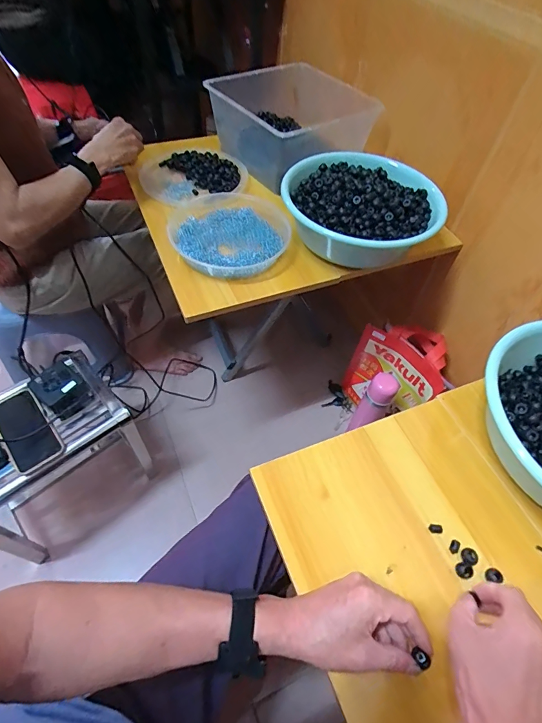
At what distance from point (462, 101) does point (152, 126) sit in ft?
2.397

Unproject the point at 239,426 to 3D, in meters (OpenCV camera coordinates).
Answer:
(-0.080, 0.166, 0.982)

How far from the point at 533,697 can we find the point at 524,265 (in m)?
0.603

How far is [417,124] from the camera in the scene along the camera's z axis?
2.431ft

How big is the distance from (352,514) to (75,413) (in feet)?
1.627

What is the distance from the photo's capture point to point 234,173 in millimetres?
771

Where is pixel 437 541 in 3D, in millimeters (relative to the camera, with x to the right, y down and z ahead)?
(192, 208, 443)

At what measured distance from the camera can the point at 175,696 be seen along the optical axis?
1.364ft

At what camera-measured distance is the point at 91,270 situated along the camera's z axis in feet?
2.541

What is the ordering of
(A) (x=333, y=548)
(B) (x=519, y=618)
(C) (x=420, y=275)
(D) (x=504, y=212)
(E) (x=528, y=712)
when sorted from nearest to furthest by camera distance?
(E) (x=528, y=712) < (B) (x=519, y=618) < (A) (x=333, y=548) < (D) (x=504, y=212) < (C) (x=420, y=275)

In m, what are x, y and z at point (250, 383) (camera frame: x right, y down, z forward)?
(-0.058, 0.060, 1.071)

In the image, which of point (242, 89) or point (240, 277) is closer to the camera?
point (240, 277)

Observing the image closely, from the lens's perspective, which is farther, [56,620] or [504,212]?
[504,212]

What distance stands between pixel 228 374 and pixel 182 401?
0.147 m

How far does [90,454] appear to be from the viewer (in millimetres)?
856

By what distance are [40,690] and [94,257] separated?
65.9cm

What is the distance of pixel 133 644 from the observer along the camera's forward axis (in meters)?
0.313

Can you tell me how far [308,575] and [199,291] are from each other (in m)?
0.690

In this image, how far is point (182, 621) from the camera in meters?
0.327

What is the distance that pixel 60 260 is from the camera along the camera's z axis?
2.275 feet

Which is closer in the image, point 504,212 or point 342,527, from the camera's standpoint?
point 342,527

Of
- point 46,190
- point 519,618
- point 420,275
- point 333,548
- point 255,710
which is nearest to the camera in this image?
point 519,618

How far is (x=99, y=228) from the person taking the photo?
2.386 feet
